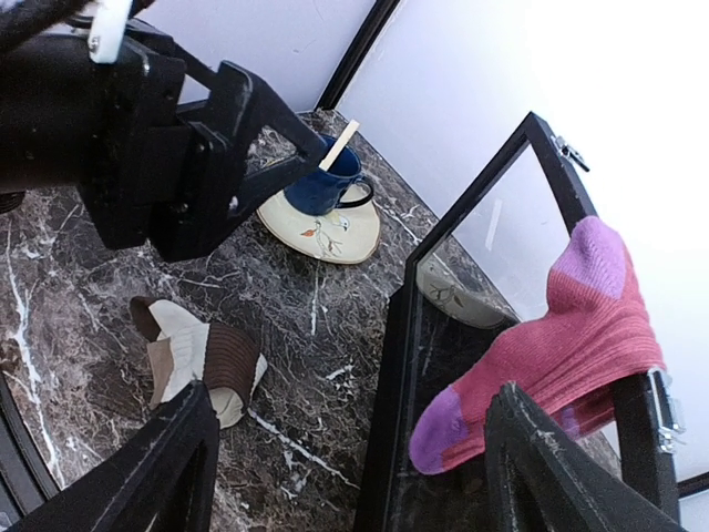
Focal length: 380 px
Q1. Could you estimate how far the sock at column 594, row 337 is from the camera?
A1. 5.7 in

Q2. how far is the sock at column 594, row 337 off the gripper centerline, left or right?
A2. 4.4 in to the right

